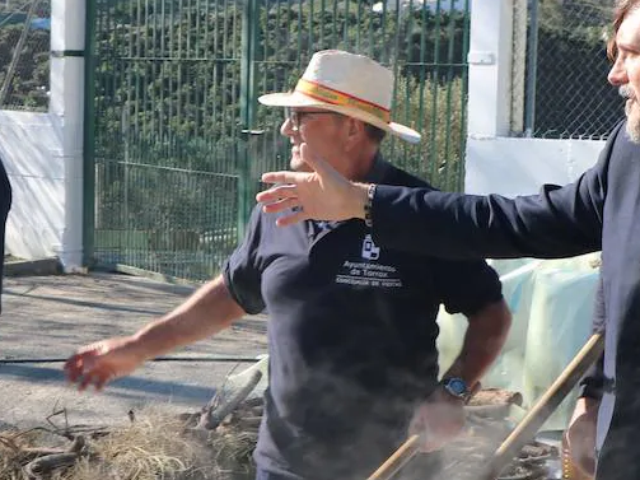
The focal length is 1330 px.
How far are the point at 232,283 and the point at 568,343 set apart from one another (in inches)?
138

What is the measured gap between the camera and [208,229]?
445 inches

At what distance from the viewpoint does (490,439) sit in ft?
21.7

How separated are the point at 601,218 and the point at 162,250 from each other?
30.4ft

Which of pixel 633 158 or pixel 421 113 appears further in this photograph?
pixel 421 113

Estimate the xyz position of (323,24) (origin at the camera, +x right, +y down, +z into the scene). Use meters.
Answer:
(0.03, -1.61, 9.94)

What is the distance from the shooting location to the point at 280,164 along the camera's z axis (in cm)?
1042

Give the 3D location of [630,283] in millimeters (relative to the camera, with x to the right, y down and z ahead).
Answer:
(580, 81, 2478)

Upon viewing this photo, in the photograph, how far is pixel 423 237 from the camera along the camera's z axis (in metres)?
2.84

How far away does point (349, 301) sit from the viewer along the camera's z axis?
123 inches

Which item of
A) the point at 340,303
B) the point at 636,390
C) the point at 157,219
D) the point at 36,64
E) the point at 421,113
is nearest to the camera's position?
the point at 636,390

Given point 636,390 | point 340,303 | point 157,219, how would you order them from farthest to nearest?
point 157,219
point 340,303
point 636,390

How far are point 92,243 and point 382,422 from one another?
31.7ft

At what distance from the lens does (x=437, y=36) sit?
9150mm

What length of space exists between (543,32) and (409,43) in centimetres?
98

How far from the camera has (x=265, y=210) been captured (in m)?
3.11

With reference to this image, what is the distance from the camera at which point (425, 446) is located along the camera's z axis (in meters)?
3.04

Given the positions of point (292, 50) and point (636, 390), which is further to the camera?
point (292, 50)

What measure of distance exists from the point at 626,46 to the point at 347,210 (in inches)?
27.6

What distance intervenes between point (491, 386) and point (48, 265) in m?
6.28

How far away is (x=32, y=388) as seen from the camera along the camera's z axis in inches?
319

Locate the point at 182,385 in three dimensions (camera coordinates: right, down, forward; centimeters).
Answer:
(-83, 87, 808)

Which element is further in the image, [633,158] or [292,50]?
[292,50]
